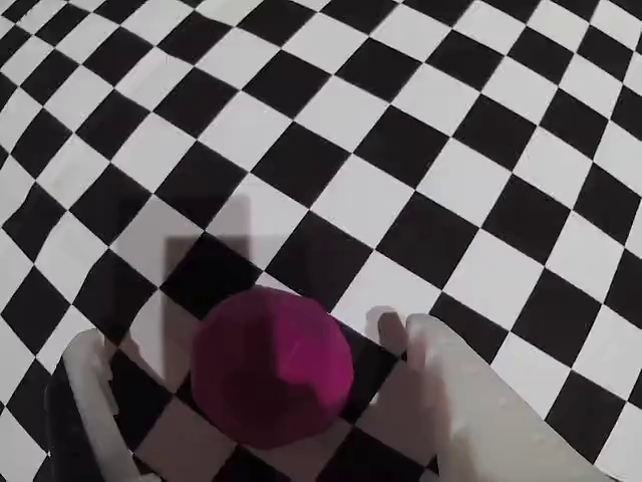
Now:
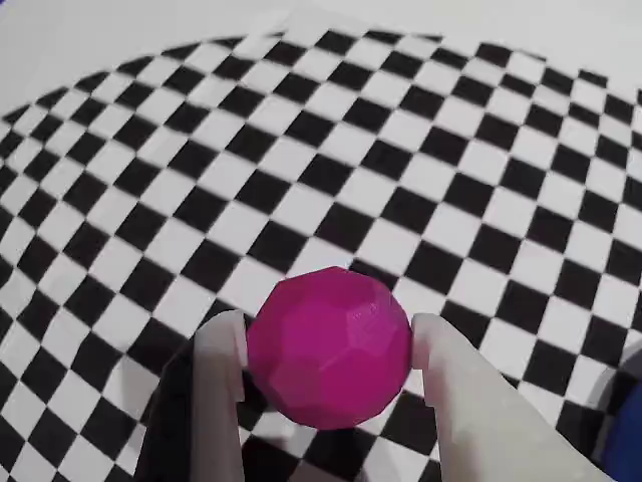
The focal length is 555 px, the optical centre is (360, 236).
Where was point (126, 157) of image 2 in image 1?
[182, 9]
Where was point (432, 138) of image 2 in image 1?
[594, 37]
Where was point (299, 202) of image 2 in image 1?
[432, 87]
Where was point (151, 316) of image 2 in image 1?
[202, 234]
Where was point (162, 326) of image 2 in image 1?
[217, 251]
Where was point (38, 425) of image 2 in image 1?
[21, 388]
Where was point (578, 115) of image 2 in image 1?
out of view
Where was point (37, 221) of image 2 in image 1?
[47, 92]
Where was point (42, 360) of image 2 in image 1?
[32, 292]
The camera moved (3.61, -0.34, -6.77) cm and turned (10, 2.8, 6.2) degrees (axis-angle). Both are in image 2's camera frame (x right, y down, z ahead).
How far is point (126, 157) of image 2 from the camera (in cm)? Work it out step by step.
Match in image 1: (182, 9)
Lens distortion: too large to triangulate
Depth ≈ 24.5 cm
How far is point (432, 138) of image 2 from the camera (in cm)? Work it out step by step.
Match in image 1: (594, 37)
Lens distortion: too large to triangulate
Depth ≈ 25.3 cm
